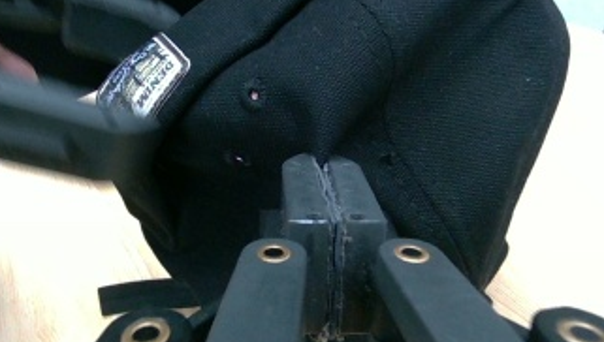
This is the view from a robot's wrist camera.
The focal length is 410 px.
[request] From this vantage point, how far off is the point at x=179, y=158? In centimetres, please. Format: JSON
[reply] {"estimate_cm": 11.4}
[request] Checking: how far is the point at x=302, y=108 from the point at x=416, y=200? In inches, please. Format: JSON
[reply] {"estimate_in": 1.6}
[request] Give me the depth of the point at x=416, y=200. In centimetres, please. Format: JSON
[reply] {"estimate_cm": 11.2}
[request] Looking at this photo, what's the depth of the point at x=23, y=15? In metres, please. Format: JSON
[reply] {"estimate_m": 0.135}
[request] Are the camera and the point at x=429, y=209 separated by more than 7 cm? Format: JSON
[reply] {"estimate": true}
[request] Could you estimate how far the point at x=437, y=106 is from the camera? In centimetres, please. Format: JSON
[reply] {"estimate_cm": 11.0}
